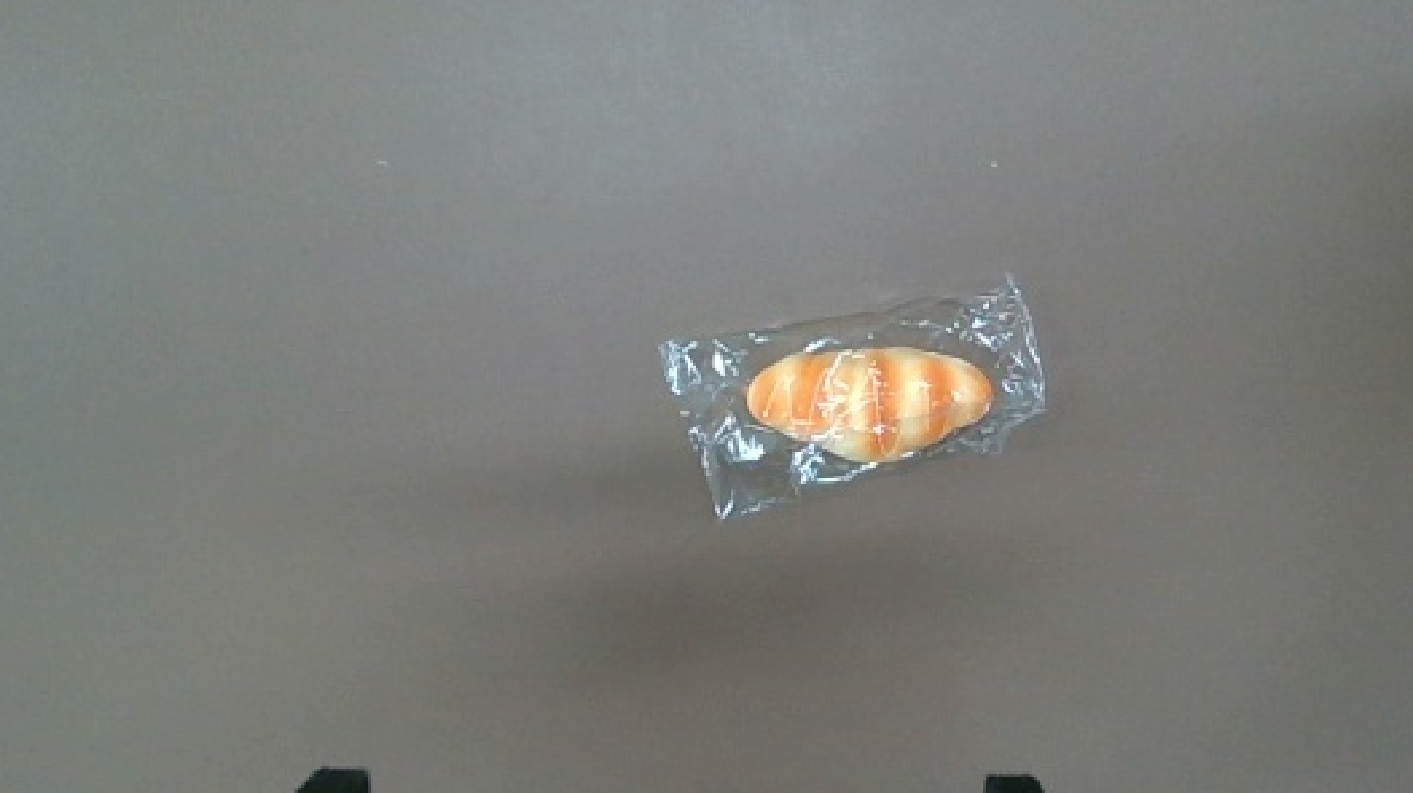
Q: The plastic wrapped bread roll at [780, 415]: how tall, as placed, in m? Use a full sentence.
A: In this pose, the height of the plastic wrapped bread roll at [780, 415] is 0.030 m.
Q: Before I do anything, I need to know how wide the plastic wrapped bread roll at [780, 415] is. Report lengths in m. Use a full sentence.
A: The width of the plastic wrapped bread roll at [780, 415] is 0.089 m.
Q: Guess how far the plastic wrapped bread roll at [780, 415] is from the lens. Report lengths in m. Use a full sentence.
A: The plastic wrapped bread roll at [780, 415] appears at a camera distance of 0.578 m.
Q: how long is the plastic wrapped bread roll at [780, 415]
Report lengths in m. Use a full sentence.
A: Based on the photo, the length of the plastic wrapped bread roll at [780, 415] is estimated at 0.199 m.
